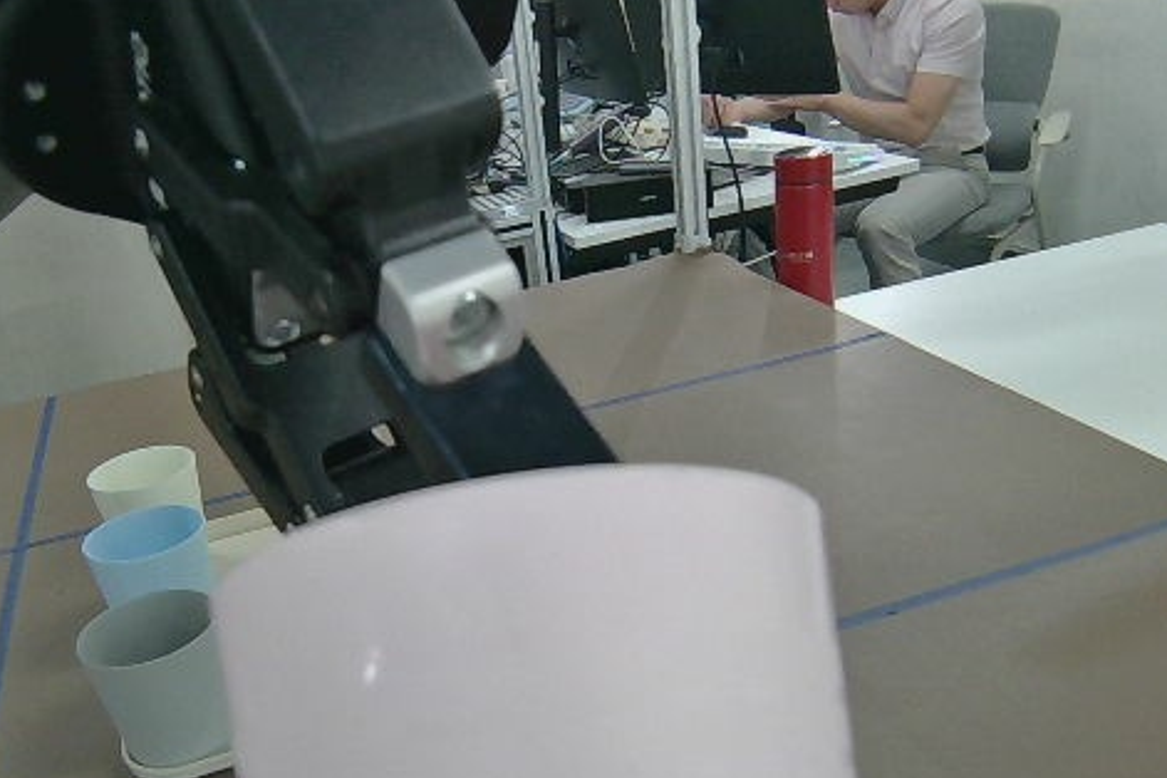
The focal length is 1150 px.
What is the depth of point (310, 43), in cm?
15.4
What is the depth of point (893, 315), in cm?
140.9
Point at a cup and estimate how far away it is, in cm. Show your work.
Pixel: (152, 548)
Edge pixels: (87, 563), (206, 544)
Size in the image = sqrt((206 - 87)^2 + (563 - 544)^2) = 121 px
Actual size ≈ 7.2 cm
Depth = focal length * actual size / size in the image = 1150 * 7.2 / 121 = 68.4 cm
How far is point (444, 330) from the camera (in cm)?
15.8
